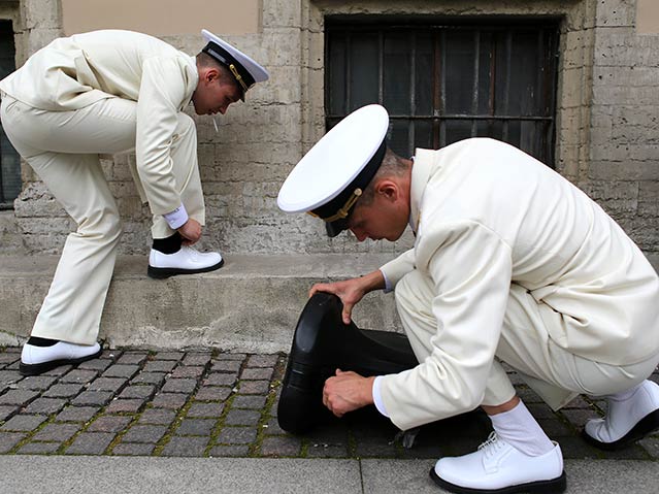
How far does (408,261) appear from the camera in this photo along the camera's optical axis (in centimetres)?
249

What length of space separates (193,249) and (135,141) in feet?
2.58

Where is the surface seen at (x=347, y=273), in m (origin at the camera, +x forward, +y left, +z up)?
(3.54, -0.10, -0.15)

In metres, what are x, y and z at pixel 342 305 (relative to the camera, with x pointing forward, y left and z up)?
(2.47, -0.05, -0.23)

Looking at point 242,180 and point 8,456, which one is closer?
point 8,456

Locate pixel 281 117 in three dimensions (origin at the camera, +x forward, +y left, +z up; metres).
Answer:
(4.11, 0.32, 0.86)

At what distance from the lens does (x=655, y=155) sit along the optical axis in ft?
13.5

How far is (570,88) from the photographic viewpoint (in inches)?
166

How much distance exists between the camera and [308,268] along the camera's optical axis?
369 cm

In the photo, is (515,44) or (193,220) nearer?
(193,220)

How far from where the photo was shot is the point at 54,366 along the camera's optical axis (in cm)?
326

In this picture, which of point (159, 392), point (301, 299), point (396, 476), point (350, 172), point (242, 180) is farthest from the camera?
point (242, 180)

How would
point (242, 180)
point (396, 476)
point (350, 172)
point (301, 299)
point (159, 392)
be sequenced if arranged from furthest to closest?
1. point (242, 180)
2. point (301, 299)
3. point (159, 392)
4. point (396, 476)
5. point (350, 172)

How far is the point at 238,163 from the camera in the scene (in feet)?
13.6

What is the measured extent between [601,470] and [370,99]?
2.96 meters

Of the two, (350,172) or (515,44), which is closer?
(350,172)

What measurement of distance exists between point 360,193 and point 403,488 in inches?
39.4

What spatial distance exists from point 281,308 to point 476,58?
2264 mm

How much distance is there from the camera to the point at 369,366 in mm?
2426

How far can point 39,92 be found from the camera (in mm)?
3119

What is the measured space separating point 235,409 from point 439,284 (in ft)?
4.47

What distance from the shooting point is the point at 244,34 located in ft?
13.4

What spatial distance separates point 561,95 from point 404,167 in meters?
2.79
